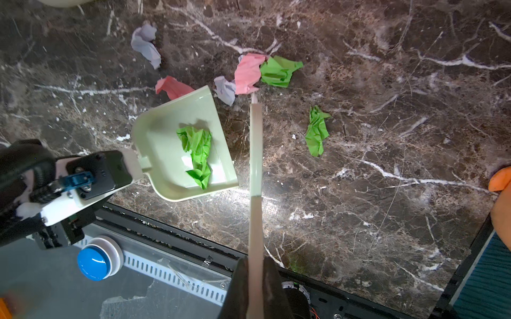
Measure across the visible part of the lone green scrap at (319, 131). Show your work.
True span ≈ 3.4 cm
Edges: (307, 129), (328, 133)
Span in pixels = √((328 − 307)² + (133 − 129)²) = 21 px
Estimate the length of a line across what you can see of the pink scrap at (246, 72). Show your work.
True span ≈ 3.9 cm
Edges: (236, 69), (260, 77)
Span in pixels = √((260 − 236)² + (77 − 69)²) = 25 px
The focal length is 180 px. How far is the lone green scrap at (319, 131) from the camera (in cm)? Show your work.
Distance = focal length × true span ÷ span in pixels = 180 × 3.4 ÷ 21 = 29.1 cm
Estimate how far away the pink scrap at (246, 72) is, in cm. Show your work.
Distance = focal length × true span ÷ span in pixels = 180 × 3.9 ÷ 25 = 28.1 cm
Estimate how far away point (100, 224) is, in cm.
39.4
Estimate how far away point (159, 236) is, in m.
0.376
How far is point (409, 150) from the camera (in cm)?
27.7
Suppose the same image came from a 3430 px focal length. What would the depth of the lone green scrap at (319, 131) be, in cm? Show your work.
Distance = focal length × true span ÷ span in pixels = 3430 × 3.4 ÷ 21 = 555.3 cm
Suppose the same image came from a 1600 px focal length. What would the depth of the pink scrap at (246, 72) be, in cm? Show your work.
Distance = focal length × true span ÷ span in pixels = 1600 × 3.9 ÷ 25 = 249.6 cm
